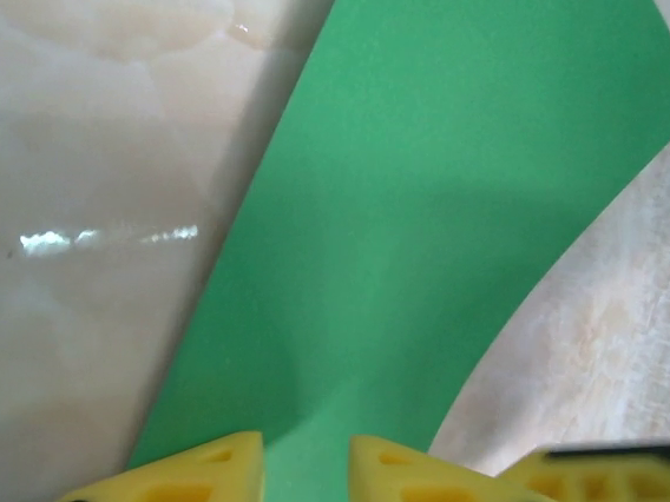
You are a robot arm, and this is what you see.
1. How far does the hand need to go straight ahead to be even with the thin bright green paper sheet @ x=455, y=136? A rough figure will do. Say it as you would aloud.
five centimetres
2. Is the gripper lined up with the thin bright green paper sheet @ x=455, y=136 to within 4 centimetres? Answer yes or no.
no
